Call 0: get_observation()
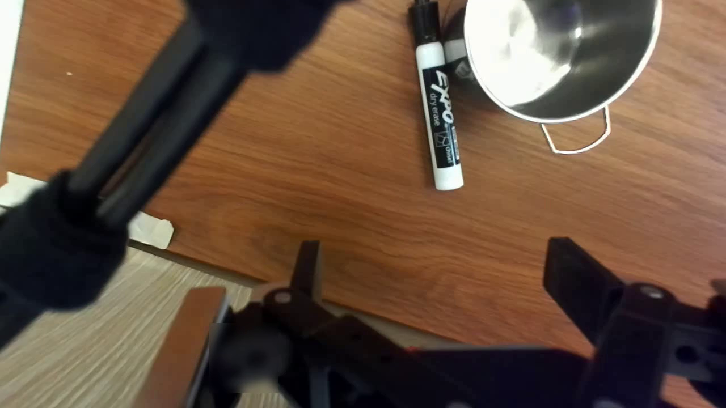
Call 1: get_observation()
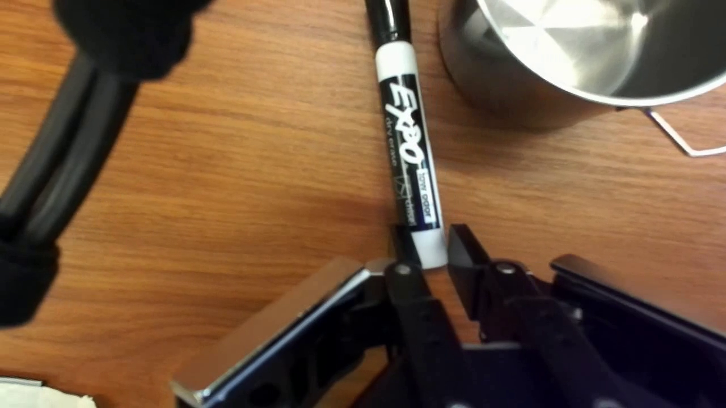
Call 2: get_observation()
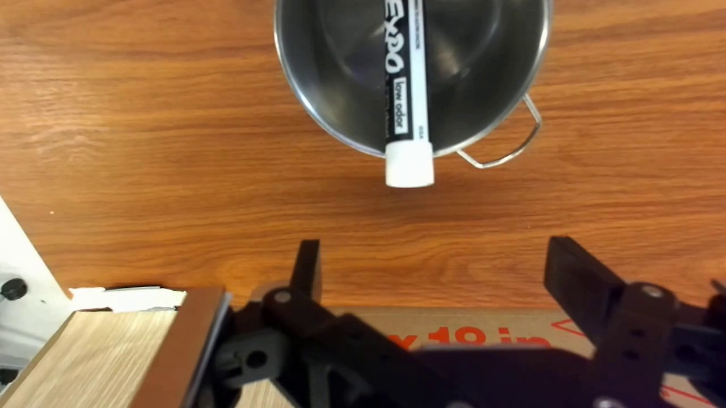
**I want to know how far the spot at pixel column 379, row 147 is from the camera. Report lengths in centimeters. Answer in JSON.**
{"answer_cm": 17.9}

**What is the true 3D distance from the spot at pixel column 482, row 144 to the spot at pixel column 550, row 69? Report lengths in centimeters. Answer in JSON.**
{"answer_cm": 5.3}

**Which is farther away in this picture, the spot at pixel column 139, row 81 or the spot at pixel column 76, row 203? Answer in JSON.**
{"answer": "spot at pixel column 76, row 203"}

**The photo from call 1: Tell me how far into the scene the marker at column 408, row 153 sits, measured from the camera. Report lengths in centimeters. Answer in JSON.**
{"answer_cm": 17.2}

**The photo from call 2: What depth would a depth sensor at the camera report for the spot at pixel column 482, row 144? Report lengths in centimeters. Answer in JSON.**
{"answer_cm": 24.8}

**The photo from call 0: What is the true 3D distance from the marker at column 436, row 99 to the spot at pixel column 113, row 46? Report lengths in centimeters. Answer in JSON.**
{"answer_cm": 21.1}

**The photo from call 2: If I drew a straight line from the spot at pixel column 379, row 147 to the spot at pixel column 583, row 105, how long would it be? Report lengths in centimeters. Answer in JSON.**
{"answer_cm": 12.8}

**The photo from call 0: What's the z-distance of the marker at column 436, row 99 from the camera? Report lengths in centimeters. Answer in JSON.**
{"answer_cm": 26.6}

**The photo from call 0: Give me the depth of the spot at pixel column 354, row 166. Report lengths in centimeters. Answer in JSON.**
{"answer_cm": 29.5}

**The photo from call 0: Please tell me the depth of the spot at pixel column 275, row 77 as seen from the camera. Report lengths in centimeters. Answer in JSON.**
{"answer_cm": 27.8}

